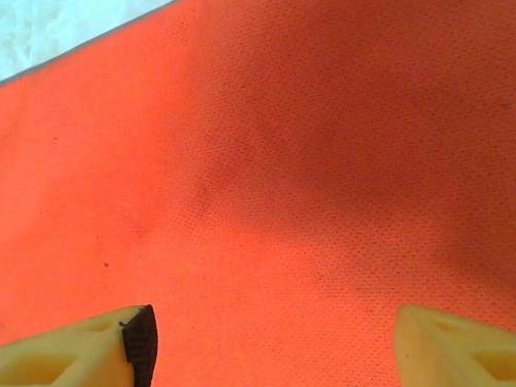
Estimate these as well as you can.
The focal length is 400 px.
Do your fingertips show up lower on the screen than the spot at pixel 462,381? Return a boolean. false
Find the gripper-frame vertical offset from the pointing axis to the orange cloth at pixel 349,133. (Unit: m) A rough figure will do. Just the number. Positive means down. -0.03
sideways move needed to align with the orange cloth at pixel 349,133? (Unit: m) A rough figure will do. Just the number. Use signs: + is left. -0.02
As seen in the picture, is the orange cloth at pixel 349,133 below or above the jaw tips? above
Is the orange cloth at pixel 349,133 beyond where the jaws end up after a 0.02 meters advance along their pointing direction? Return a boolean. true
